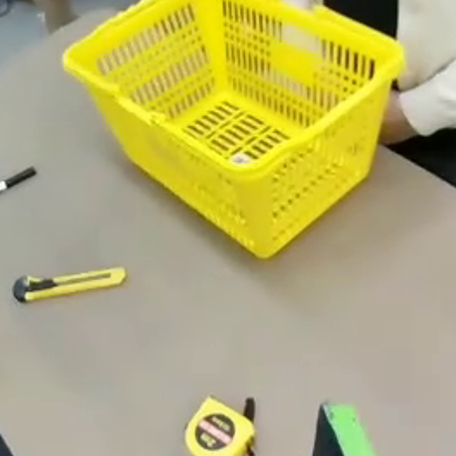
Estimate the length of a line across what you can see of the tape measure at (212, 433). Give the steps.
Real size ≈ 6.6 cm
Endpoints: (185, 433), (254, 433)
Apparent size = 254 - 185 = 69 px
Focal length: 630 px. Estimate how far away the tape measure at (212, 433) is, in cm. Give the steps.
Distance = focal length × real size / apparent size = 630 × 6.6 / 69 = 60.3 cm
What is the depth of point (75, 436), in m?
0.632
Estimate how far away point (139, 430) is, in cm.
61.9
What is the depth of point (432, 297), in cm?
62.4
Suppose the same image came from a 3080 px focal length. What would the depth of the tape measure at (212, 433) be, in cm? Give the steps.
Distance = focal length × real size / apparent size = 3080 × 6.6 / 69 = 294.6 cm
